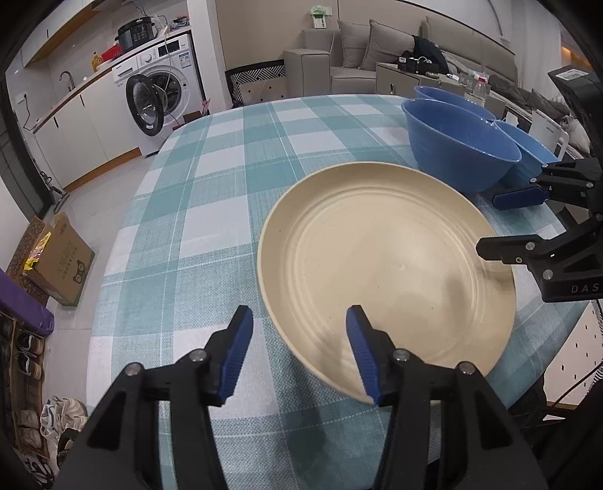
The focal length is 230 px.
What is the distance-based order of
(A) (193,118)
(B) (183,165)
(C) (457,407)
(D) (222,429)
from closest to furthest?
(C) (457,407) < (D) (222,429) < (B) (183,165) < (A) (193,118)

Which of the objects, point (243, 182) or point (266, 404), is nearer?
point (266, 404)

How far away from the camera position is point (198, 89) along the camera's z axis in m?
1.191

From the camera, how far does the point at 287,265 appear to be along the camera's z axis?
0.558ft

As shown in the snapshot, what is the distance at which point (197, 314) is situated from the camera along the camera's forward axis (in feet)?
0.557

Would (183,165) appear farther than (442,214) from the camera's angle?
Yes

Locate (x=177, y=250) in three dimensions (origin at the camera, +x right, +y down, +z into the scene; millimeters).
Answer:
(-126, 0, 214)

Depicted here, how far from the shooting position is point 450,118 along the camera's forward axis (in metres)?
0.252

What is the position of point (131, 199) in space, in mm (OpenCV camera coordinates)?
(-1017, -309, 1103)

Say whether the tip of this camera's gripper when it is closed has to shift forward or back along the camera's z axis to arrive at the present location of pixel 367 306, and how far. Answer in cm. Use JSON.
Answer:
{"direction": "forward", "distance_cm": 2.7}

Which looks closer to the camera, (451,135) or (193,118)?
(451,135)

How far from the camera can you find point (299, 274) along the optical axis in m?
0.172

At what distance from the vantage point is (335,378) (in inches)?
4.29

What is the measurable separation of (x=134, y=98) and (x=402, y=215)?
1790 millimetres

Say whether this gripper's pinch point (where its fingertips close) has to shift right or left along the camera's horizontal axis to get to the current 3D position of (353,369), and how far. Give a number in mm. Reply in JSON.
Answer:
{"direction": "right", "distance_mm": 32}

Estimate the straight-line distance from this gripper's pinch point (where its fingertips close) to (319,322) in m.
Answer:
0.025

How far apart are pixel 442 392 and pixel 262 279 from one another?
4.24 inches

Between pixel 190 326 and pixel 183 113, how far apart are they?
1687 millimetres

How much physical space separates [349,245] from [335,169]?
0.069m

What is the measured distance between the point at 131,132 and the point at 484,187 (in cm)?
199.6

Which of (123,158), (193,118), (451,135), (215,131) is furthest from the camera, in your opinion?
(123,158)

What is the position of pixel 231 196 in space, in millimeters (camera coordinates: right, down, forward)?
(-81, -63, 260)

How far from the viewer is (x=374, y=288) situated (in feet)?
0.544

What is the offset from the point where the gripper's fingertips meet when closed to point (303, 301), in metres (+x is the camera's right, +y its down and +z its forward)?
(0.003, 0.000, 0.025)

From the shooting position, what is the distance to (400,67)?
75.7cm

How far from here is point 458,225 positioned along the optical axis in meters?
0.181

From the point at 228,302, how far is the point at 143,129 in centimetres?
170.1
